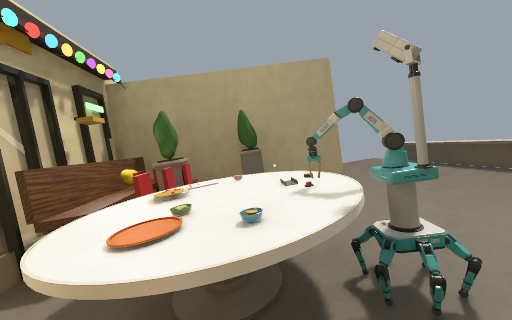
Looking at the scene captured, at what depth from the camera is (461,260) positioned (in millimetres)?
1726

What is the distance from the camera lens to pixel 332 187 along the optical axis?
5.094 feet

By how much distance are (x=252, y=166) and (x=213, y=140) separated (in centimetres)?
128.5

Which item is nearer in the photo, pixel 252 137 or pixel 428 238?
pixel 428 238

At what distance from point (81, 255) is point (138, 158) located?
14.123 feet

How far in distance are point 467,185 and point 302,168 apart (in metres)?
3.12

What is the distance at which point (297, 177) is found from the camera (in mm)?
2140

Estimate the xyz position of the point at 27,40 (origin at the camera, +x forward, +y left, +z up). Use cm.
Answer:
(312.2, 318.9, 166.8)

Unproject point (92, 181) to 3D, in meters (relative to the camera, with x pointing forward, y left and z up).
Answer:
(3.228, 2.360, -0.310)

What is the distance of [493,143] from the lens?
4163 millimetres

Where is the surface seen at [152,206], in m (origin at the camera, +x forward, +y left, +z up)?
(1.844, 0.853, -0.383)

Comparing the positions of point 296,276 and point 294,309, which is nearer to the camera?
point 294,309

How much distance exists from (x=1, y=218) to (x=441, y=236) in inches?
162.08

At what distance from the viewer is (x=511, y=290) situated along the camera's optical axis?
1.38 metres

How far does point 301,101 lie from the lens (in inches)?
223.71

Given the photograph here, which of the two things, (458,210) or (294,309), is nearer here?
(294,309)

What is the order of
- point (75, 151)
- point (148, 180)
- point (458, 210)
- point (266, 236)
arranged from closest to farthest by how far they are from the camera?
point (266, 236)
point (458, 210)
point (148, 180)
point (75, 151)

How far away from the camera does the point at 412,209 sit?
4.725ft

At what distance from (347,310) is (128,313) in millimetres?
1597

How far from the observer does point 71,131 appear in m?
3.83

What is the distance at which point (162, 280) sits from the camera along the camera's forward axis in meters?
0.72

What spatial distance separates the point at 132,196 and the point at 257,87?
12.286 feet

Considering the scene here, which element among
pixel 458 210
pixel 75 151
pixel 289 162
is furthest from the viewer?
pixel 289 162
